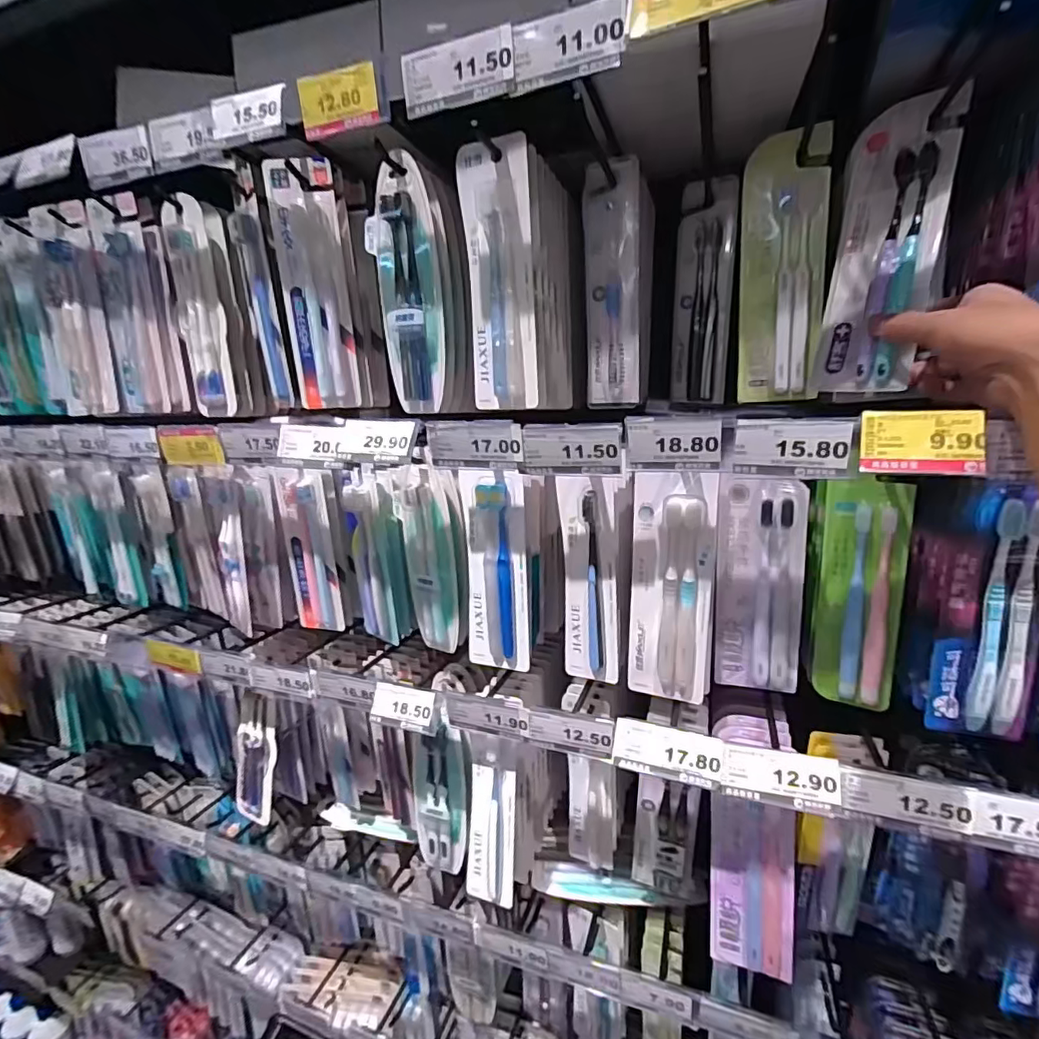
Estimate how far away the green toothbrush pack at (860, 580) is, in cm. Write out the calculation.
Endpoints: (869, 477), (841, 704)
Actual size ≈ 20.4 cm
Size in the image = √((869 - 841)² + (704 - 477)²) = 229 px
Focal length ≈ 530 px
Distance = focal length × actual size / size in the image = 530 × 20.4 / 229 = 47.2 cm
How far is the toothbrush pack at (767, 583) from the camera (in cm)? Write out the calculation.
Endpoints: (766, 476), (755, 689)
Actual size ≈ 19.7 cm
Size in the image = √((766 - 755)² + (689 - 476)²) = 213 px
Distance = focal length × actual size / size in the image = 530 × 19.7 / 213 = 49.0 cm
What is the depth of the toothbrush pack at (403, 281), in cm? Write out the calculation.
Endpoints: (391, 150), (425, 414)
Actual size ≈ 26.1 cm
Size in the image = √((425 - 391)² + (414 - 150)²) = 266 px
Distance = focal length × actual size / size in the image = 530 × 26.1 / 266 = 52.0 cm
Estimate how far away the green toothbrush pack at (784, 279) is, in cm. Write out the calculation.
Endpoints: (787, 130), (778, 401)
Actual size ≈ 25.9 cm
Size in the image = √((787 - 778)² + (401 - 130)²) = 271 px
Distance = focal length × actual size / size in the image = 530 × 25.9 / 271 = 50.7 cm
